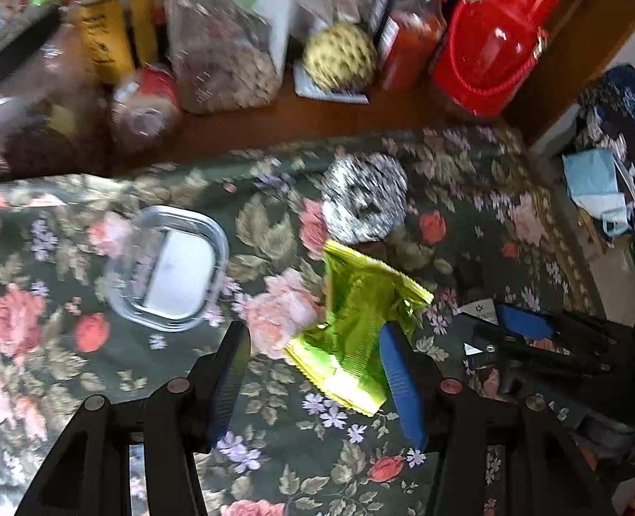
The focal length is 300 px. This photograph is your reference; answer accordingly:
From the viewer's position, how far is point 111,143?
18.0 centimetres

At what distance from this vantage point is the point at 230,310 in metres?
0.17

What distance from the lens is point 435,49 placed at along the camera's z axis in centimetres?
23.6

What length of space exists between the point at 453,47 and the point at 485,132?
0.10 metres

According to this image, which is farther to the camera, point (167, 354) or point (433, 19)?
point (433, 19)

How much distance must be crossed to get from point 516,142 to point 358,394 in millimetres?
339

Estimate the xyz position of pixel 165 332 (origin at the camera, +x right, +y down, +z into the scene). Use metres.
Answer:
(-0.088, 0.044, 0.154)

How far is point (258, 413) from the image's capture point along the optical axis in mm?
149

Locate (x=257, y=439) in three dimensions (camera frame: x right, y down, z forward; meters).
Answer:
(-0.033, 0.102, 0.143)

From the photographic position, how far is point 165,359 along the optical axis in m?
0.15

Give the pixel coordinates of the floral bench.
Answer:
(47, 329)

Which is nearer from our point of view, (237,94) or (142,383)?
(142,383)

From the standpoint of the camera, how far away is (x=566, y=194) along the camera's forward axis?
1135 mm

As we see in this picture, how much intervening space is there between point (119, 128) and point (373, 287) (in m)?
0.20

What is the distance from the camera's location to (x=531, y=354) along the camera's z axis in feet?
0.40

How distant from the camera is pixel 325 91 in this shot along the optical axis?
0.822 ft

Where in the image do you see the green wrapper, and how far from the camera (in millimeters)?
[353, 324], 151 millimeters

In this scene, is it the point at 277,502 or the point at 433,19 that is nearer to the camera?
the point at 277,502

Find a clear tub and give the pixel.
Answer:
(168,276)

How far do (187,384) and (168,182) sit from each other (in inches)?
4.56
